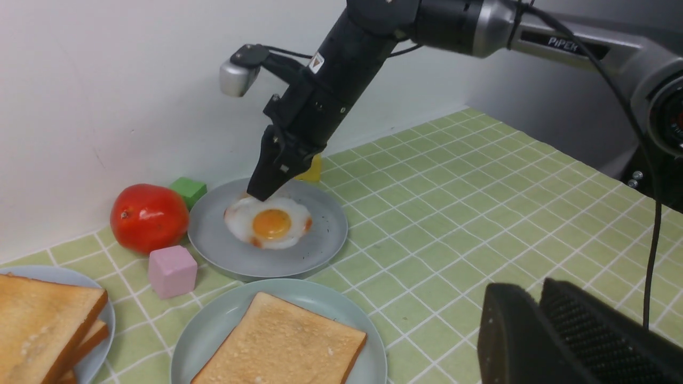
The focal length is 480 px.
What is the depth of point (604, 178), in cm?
88.5
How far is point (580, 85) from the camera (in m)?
1.344
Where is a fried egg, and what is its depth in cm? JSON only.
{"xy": [269, 223], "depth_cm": 57.5}
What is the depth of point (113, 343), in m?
0.459
